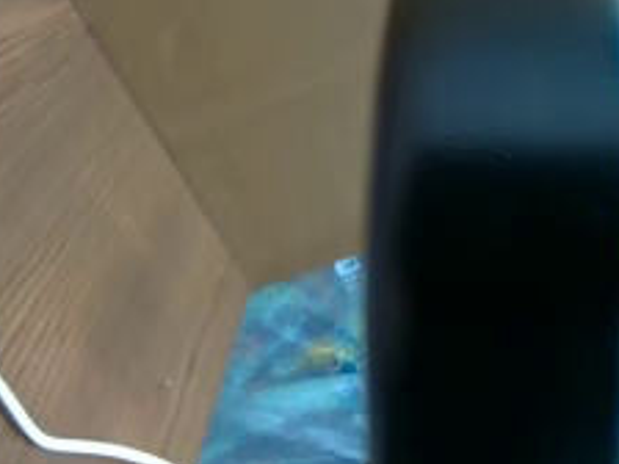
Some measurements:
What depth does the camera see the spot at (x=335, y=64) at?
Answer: 96.8 cm, roughly.
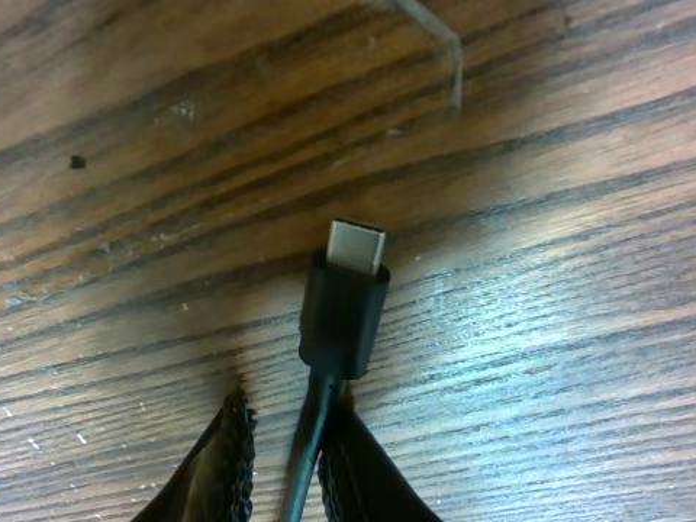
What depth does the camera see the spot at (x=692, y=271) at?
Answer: 8.0 cm, roughly.
